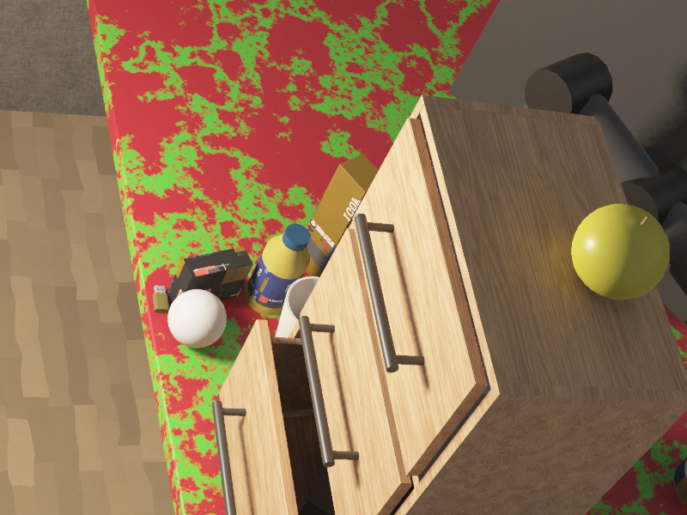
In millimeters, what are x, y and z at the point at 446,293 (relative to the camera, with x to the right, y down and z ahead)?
(85, 30, 1206)

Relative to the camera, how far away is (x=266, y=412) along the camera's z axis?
1.479 metres

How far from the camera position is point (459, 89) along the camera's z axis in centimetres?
190.6

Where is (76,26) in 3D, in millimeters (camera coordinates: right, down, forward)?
(-531, -461, 2912)

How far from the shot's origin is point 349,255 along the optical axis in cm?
141.4

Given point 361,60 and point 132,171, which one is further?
point 361,60

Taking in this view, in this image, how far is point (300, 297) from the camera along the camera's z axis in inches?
67.34

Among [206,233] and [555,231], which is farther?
[206,233]

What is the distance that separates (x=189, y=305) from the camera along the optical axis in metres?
1.636

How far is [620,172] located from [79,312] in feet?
5.009

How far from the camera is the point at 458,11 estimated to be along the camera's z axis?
2225mm

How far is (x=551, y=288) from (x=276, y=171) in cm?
73.6

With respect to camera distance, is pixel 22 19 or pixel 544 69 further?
pixel 22 19

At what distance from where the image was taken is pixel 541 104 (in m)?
1.544

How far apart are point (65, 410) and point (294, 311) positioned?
1.076 meters

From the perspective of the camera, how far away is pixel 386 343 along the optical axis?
123.1 cm

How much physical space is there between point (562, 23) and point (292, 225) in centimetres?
40.9
